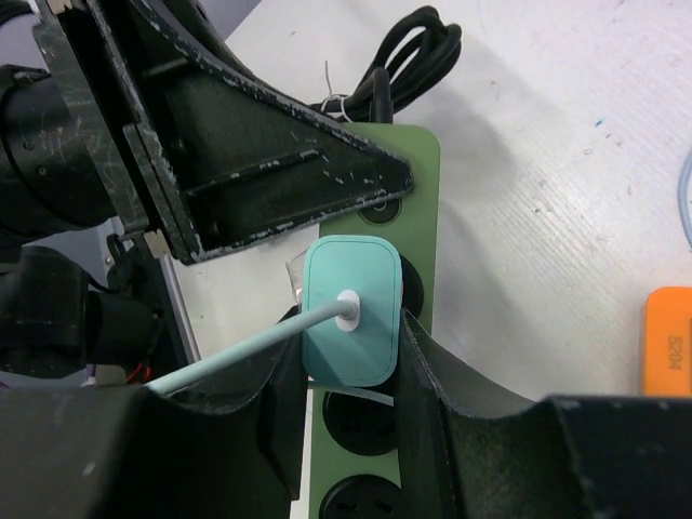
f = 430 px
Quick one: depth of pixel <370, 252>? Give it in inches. Pixel <370, 252> has a depth from the camera of 4.7in.
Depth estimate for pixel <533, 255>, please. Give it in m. From the viewpoint of this photo, pixel <533, 255> is 0.256m away.
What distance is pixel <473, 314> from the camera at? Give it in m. The range from the camera to pixel <473, 314> is 0.266m.
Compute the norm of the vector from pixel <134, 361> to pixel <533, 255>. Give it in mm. The 3D distance between pixel <134, 361> and pixel <533, 255> comes to 339mm.
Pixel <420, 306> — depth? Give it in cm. In this image, the depth of pixel <420, 306> is roughly 15.5cm.
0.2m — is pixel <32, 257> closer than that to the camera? No
